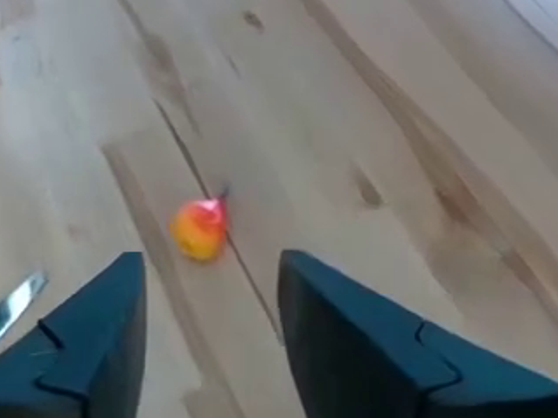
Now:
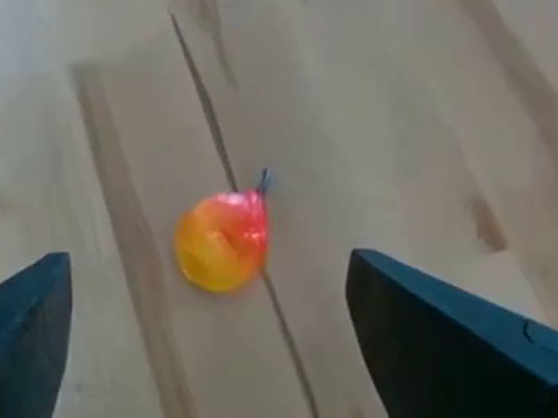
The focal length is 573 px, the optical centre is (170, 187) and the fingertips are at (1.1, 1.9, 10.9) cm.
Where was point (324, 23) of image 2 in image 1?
[252, 87]
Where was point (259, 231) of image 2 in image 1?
[223, 219]
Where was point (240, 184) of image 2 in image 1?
[212, 194]
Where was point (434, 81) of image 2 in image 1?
[327, 108]
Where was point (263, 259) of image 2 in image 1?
[228, 234]
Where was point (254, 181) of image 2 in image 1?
[218, 190]
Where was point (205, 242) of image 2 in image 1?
[193, 231]
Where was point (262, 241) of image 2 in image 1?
[226, 224]
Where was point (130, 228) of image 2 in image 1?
[149, 231]
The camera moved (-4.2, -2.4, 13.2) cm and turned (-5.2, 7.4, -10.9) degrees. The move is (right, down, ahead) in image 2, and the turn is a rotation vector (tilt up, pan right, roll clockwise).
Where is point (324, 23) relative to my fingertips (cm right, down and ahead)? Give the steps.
Match in image 1: (252, 87)
Lens distortion: small
Corrected for the turn = (252, 87) rotated by (5.2, -7.4, 10.9) degrees = (201, 45)
Shift in x = 201 - 324 = -123 px
Pixels from centre = 201 - 170 = 31 px
Depth = (focal length * move right - pixels from centre * move ahead) / shift = (573 * (-4.2) - 31 * 13.2) / (-123) = (-2406.6 - 409.2) / (-123) = -2815.8 / (-123) = 22.9 cm
Right of the camera = (x - centre x) * depth / focal length = (324 - 170) * 22.9 / 573 = 6.2 cm
Down from the camera = (y - centre y) * depth / focal length = (23 - 187) * 22.9 / 573 = -6.6 cm
From the fingertips = (right, down, depth) - fingertips = (6.2, -6.6, 22.9) - (1.1, 1.9, 10.9) = (5.1, -8.5, 12.0) cm
Between the fingers? no
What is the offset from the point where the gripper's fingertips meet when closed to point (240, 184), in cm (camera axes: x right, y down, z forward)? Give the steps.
Match in image 1: (212, 194)
Lens distortion: small
Corrected for the turn = (212, 194) rotated by (5.2, -7.4, 10.9) degrees = (141, 143)
Shift in x = 141 - 240 = -99 px
Pixels from centre = 141 - 170 = -29 px
Depth = (focal length * move right - pixels from centre * move ahead) / shift = (573 * (-4.2) - (-29) * 13.2) / (-99) = (-2406.6 - (-382.8)) / (-99) = -2023.8 / (-99) = 20.4 cm
Right of the camera = (x - centre x) * depth / focal length = (240 - 170) * 20.4 / 573 = 2.5 cm
Down from the camera = (y - centre y) * depth / focal length = (184 - 187) * 20.4 / 573 = -0.1 cm
From the fingertips = (right, down, depth) - fingertips = (2.5, -0.1, 20.4) - (1.1, 1.9, 10.9) = (1.4, -2.0, 9.5) cm
Between the fingers? no
